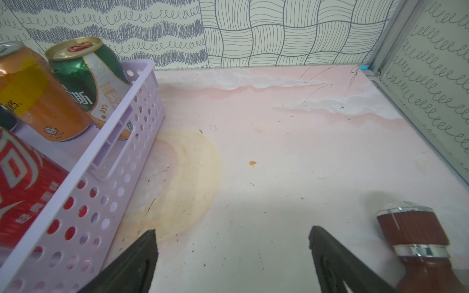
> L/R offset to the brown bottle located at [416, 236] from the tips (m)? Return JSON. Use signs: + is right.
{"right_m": 0.141}
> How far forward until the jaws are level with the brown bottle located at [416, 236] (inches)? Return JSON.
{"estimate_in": 0.9}
